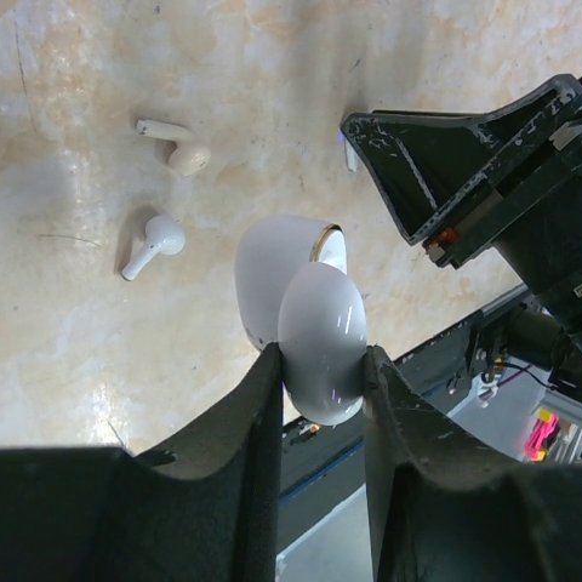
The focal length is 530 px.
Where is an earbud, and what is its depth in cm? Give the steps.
Location: (190, 157)
Edge pixels: (152, 120), (200, 168)
Apparent size = √((200 − 152)² + (168 − 120)²) = 68 px
Real size ≈ 2.6 cm
Distance = focal length × real size ÷ apparent size = 530 × 2.6 ÷ 68 = 20.3 cm
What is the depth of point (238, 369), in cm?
30.2
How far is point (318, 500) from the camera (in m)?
0.421
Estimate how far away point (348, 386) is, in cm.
13.1
